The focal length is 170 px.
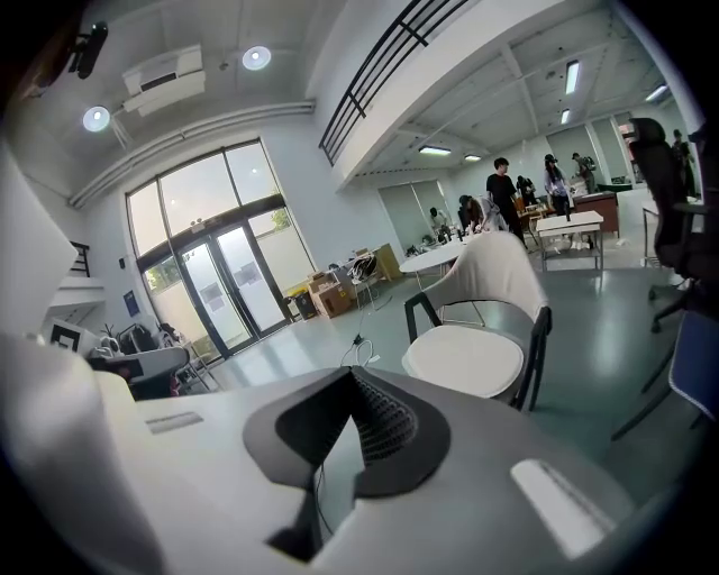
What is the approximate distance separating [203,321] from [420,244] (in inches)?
229.48

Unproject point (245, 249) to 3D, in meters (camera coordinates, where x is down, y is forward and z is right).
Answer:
(-0.699, 3.155, -2.313)

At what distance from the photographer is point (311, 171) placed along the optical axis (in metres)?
3.450

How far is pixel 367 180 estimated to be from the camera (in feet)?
13.406

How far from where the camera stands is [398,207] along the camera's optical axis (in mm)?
4572

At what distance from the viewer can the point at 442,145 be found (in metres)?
3.208

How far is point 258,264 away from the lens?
10.720 ft

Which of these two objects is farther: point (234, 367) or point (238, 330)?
point (238, 330)

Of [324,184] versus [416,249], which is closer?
[324,184]

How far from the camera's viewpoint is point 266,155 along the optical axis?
309.1 centimetres

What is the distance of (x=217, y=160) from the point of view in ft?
8.942

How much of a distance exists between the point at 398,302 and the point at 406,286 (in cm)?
61.5

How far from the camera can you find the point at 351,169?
2.943 m

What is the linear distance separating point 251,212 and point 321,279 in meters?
2.150

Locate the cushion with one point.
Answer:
[464,358]

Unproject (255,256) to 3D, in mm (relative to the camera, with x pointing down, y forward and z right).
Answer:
(-559, 3239, -2107)

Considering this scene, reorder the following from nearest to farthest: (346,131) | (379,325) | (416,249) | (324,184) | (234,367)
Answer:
(379,325)
(234,367)
(346,131)
(324,184)
(416,249)

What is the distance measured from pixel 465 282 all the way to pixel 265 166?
455.7 cm
